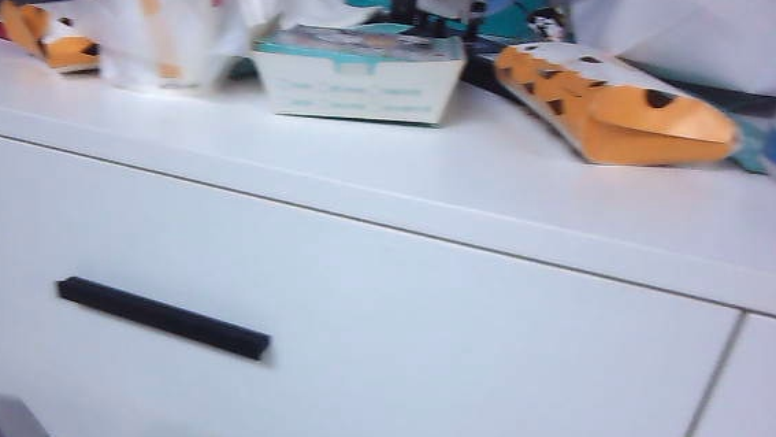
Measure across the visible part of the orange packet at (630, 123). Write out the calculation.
True span ≈ 15.5 cm
Edges: (497, 58), (708, 162)
Apparent span = √((708 - 497)² + (162 - 58)²) = 235 px
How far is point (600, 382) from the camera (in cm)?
29.9
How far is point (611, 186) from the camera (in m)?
0.32
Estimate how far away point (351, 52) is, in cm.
36.7
